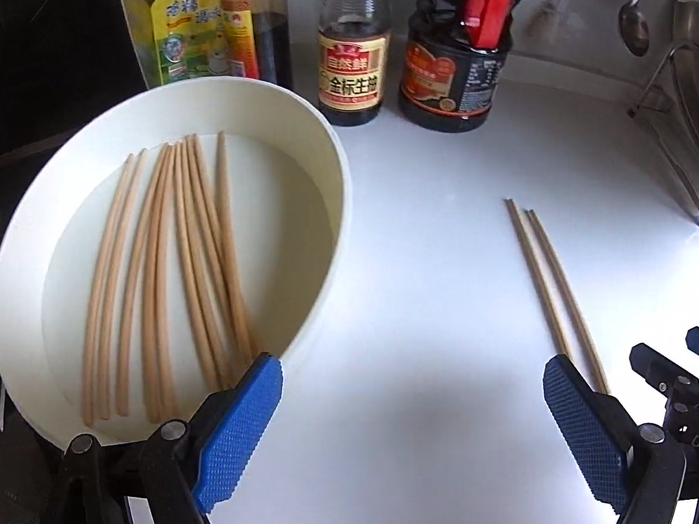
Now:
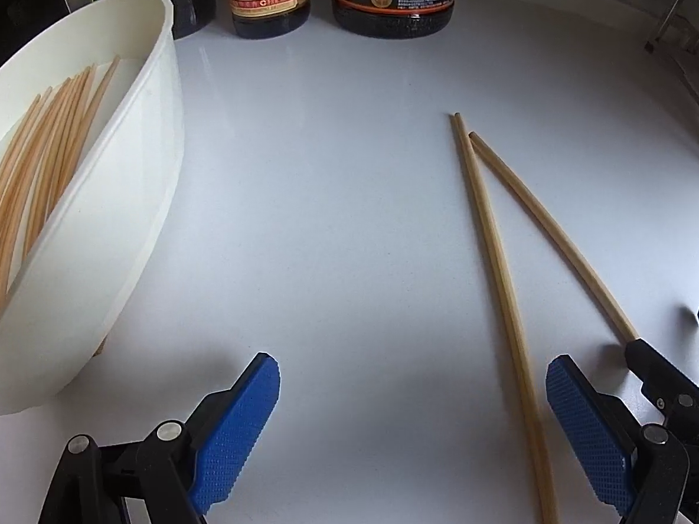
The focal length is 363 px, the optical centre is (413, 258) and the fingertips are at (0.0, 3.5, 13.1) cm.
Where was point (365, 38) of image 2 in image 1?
[426, 130]
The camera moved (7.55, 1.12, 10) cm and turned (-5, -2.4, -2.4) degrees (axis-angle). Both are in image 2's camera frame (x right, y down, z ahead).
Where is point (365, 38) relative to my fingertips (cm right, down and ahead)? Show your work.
Same point in image 1: (426, 130)
Lens distortion: too large to triangulate
Depth by eye ≈ 24.3 cm
Right of the camera ≈ -3.8 cm
Down from the camera ≈ -17.1 cm
From the fingertips = (right, down, depth) - fingertips = (-3.8, -17.1, 24.3) - (0.0, 3.5, 13.1) = (-3.8, -20.6, 11.2) cm
Would the fingertips close on that exact spot? no
